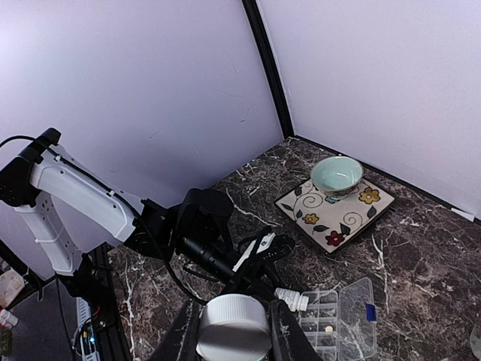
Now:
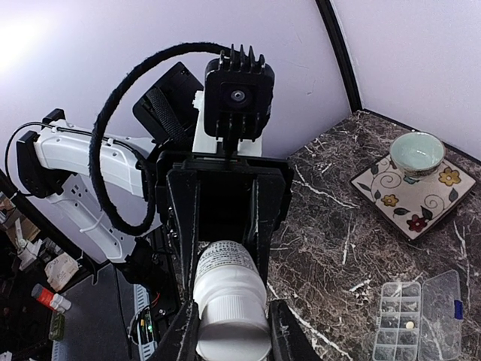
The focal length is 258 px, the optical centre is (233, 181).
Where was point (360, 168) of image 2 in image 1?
[285, 190]
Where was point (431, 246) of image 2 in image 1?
[348, 258]
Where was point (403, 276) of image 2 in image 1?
[322, 286]
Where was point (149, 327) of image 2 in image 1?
[91, 339]
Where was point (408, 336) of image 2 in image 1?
[328, 339]
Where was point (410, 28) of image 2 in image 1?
[336, 62]
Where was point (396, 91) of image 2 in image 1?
[324, 119]
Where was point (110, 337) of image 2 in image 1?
[56, 350]
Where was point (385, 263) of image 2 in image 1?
[305, 275]
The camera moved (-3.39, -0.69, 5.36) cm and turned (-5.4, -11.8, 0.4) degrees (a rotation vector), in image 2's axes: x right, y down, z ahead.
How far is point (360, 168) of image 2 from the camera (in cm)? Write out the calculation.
Same point in image 1: (285, 190)
Lens distortion: too large to triangulate
Depth by eye ≈ 56.0 cm
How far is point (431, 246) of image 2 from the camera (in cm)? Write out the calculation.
Same point in image 1: (348, 258)
Lens distortion: too large to triangulate
Depth by eye ≈ 34.5 cm
